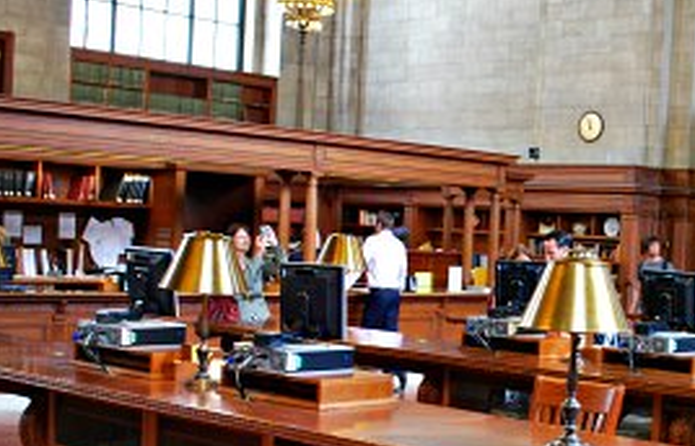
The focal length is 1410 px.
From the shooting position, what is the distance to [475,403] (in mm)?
7238

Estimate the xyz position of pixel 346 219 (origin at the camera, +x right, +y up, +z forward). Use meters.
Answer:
(-0.01, 0.05, 18.34)

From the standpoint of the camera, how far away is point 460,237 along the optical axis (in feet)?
56.8

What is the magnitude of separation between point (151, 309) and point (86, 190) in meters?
8.02

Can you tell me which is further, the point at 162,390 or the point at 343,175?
the point at 343,175

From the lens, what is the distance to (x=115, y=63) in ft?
55.6

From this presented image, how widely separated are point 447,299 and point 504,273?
5494mm

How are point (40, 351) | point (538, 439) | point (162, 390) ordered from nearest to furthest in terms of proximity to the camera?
1. point (538, 439)
2. point (162, 390)
3. point (40, 351)

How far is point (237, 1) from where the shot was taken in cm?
1859

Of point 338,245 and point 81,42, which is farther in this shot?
point 81,42

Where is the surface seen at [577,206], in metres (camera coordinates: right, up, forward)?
(2.66, 0.20, 16.21)

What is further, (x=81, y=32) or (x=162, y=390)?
(x=81, y=32)

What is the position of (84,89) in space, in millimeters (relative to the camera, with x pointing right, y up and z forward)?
(-2996, 1512, 16639)

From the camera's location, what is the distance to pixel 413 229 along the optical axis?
686 inches

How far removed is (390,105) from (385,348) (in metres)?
11.5

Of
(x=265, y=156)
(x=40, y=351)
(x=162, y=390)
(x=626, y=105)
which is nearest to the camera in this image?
(x=162, y=390)

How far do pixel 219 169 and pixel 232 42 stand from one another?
5.90 m

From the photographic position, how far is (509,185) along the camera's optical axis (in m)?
16.0

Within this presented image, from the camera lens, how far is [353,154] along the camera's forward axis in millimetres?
13990

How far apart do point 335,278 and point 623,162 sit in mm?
11111

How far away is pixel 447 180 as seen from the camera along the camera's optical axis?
15058 mm

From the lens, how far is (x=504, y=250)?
16524 mm

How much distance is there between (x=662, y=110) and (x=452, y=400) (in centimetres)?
942
